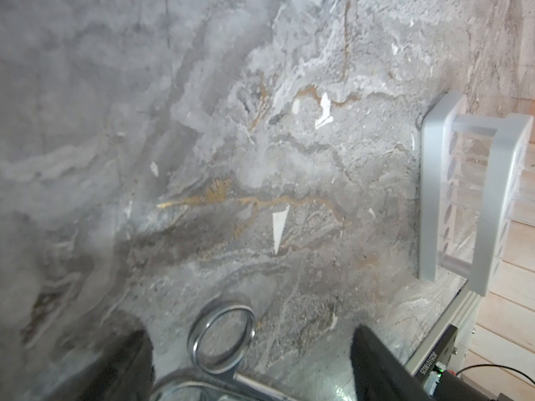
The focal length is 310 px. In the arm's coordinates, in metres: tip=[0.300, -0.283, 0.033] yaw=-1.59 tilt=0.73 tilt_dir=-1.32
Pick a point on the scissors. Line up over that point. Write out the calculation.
Scissors: pixel (215, 379)
Going straight down, the gripper lands at: (205, 306)
Gap right in the image ≈ 0.004 m
Gap up in the image ≈ -0.036 m
Image right, in the arm's axes = (cos(yaw), sin(yaw)) = (cos(-1.59), sin(-1.59)) = (-0.019, -1.000)
Image up, in the arm's axes = (-sin(yaw), cos(yaw)) = (1.000, -0.019)
Move = gap right · image right + gap up · image up = 0.004 · (-0.019, -1.000) + (-0.036) · (1.000, -0.019) = (-0.036, -0.003) m
New position = tip + move = (0.300, -0.283) + (-0.036, -0.003) = (0.264, -0.286) m
Distance to move = √((-0.036)² + (-0.003)²) = 0.036 m
Lined up before the move (within 0.02 m)? 0.036 ≥ 0.02, so no
